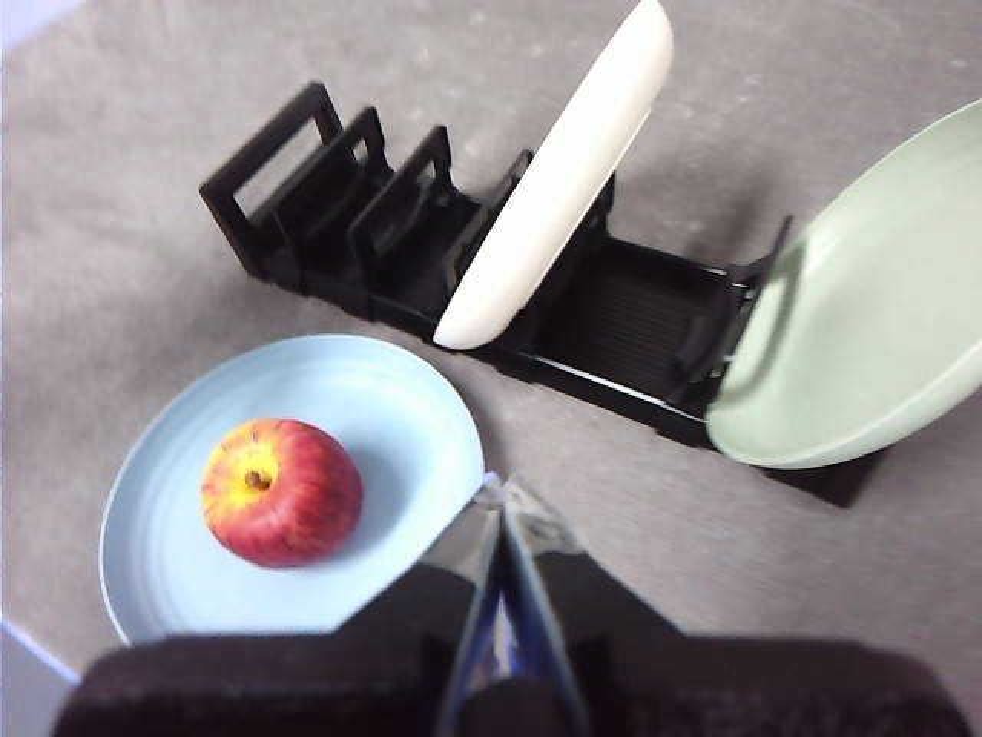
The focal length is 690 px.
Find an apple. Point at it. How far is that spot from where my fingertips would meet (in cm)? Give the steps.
Where the fingertips would meet: at (502, 499), depth ≈ 13.4 cm
Apple: at (284, 492), depth ≈ 30.6 cm
Forward = object depth - fingertip depth = 30.6 - 13.4 = 17.2 cm
Right of the fingertips ≈ -9.6 cm
Down from the fingertips ≈ 3.0 cm
Total distance = √(forward² + right² + down²) = √(17.2² + (-9.6)² + 3.0²) = 19.9 cm
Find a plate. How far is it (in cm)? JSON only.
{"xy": [392, 423], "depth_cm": 39.8}
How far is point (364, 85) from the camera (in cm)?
60.0
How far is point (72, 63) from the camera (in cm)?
67.1
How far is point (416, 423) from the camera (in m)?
0.394
